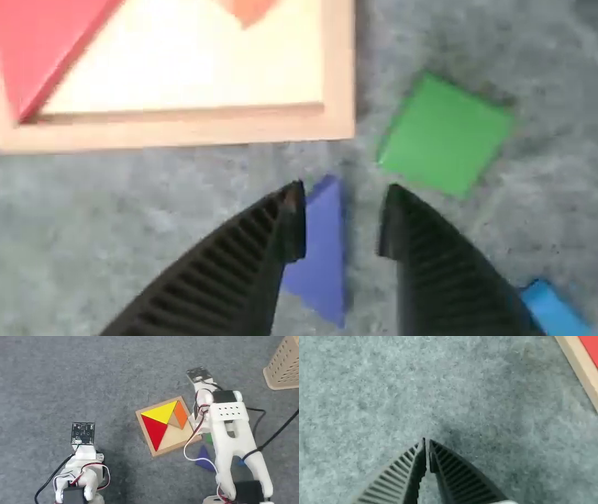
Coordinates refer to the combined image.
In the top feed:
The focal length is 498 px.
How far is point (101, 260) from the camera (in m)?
0.20
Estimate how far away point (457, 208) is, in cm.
18.5
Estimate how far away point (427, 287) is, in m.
0.09
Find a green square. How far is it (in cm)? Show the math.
Pixel: (443, 132)
Edge pixels: (396, 115), (490, 160)
Size in pixels = sqrt((490 - 396)^2 + (160 - 115)^2) = 104 px
Real size ≈ 3.6 cm
Distance = focal length * real size / size in pixels = 498 * 3.6 / 104 = 17.2 cm
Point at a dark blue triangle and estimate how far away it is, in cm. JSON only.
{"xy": [320, 239], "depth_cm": 18.1}
